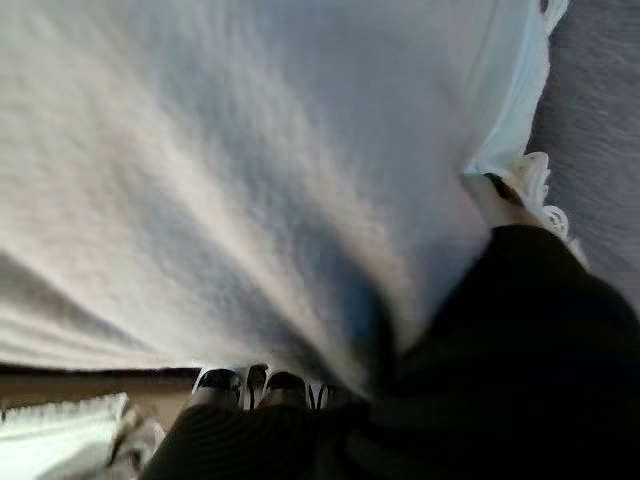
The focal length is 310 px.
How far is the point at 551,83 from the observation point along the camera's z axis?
1.594 feet

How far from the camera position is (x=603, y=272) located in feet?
1.860
